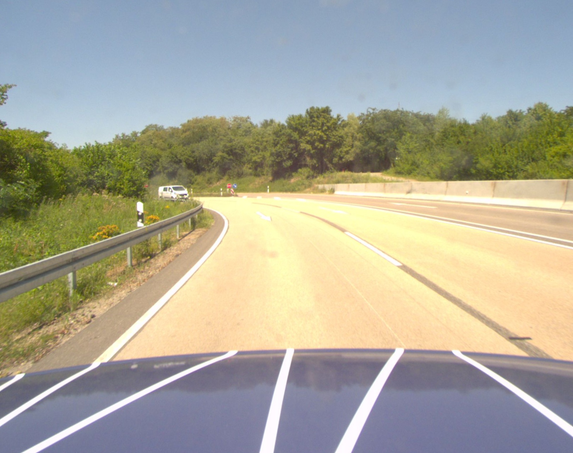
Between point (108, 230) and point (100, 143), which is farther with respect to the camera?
point (100, 143)

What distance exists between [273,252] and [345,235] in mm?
2902

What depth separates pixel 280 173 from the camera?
6245 centimetres

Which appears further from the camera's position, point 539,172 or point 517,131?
point 517,131

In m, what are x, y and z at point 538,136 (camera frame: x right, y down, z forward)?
(25.18, -8.93, 31.00)

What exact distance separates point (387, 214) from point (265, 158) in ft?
181

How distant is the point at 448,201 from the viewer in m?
18.1

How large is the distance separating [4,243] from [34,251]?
206cm

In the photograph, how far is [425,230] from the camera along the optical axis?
9971 mm

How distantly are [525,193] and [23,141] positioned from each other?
2472cm

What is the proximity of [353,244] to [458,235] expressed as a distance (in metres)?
2.91

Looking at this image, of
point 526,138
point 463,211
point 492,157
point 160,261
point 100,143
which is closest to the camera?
point 160,261

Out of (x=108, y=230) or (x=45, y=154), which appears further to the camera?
(x=45, y=154)

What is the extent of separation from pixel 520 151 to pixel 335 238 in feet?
104

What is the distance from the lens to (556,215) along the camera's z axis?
11412mm

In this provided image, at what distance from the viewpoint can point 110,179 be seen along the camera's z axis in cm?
2460

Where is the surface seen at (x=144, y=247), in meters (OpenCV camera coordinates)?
(-3.28, 0.45, 7.64)

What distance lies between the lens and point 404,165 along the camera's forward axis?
48.2m

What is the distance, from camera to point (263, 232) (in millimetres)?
11344

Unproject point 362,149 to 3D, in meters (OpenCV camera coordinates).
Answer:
(14.91, -14.99, 61.31)

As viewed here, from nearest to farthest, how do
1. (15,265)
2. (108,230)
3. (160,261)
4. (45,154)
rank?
(15,265), (160,261), (108,230), (45,154)

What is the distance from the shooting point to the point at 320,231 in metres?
11.0

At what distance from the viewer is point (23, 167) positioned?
1721cm
